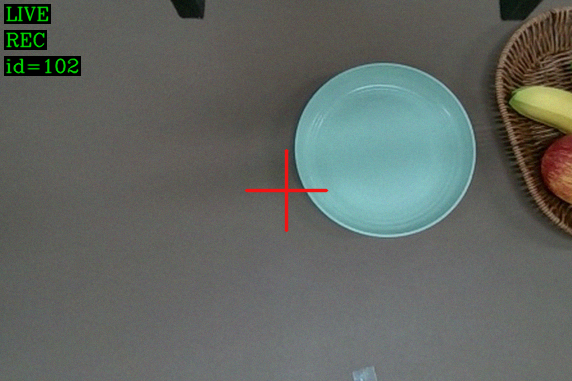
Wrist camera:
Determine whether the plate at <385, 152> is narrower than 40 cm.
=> Yes.
